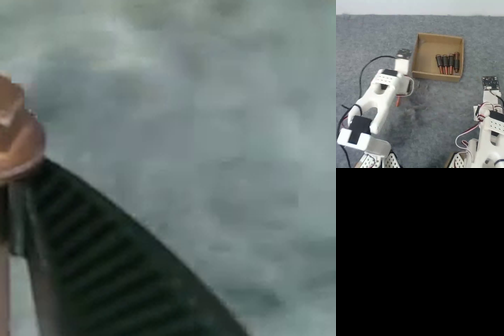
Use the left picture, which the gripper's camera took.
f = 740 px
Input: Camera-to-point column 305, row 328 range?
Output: Roughly 15.4 centimetres from the viewpoint.
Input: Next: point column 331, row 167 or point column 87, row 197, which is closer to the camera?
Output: Should be point column 87, row 197.
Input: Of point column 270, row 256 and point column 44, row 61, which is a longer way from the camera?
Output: Point column 270, row 256, I'd say.
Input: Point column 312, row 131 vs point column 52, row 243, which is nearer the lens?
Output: Point column 52, row 243, it seems.
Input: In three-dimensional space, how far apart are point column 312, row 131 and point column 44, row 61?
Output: Just about 4.8 centimetres.
